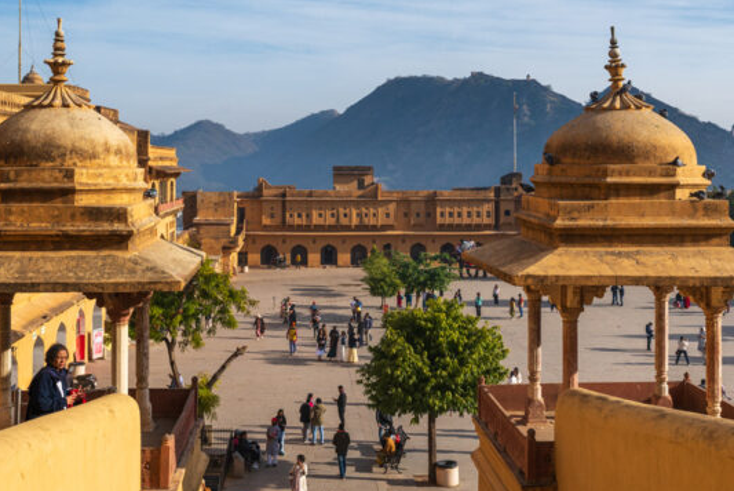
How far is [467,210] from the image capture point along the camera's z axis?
8019 cm

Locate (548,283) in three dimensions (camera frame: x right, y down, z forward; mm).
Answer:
(1550, 325, 9759)

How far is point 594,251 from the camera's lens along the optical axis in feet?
33.1

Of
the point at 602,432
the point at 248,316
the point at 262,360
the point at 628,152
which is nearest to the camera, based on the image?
the point at 602,432

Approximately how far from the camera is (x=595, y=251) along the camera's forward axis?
398 inches

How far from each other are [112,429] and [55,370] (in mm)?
2033

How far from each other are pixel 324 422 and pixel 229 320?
3399 mm

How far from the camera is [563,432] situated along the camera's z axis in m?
8.23

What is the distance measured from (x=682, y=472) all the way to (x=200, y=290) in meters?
21.3

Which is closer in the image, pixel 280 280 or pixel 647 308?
pixel 647 308

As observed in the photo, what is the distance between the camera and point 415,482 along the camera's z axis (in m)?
22.1

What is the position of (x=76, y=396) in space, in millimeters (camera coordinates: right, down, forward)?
(-2481, 1288, 9634)

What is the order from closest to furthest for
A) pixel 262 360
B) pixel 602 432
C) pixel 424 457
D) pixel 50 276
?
pixel 602 432 < pixel 50 276 < pixel 424 457 < pixel 262 360

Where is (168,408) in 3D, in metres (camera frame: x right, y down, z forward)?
(-1.95, 1.61, 11.12)

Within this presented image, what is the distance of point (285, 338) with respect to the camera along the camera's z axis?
141 feet

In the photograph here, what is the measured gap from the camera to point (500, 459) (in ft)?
31.9

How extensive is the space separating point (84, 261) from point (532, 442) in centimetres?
371

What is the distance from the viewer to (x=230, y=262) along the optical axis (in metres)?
67.9

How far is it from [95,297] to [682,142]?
546 centimetres

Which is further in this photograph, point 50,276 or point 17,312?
point 17,312

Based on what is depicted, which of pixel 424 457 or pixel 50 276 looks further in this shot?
pixel 424 457

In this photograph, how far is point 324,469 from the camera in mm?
23054

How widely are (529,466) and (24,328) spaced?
65.4 feet
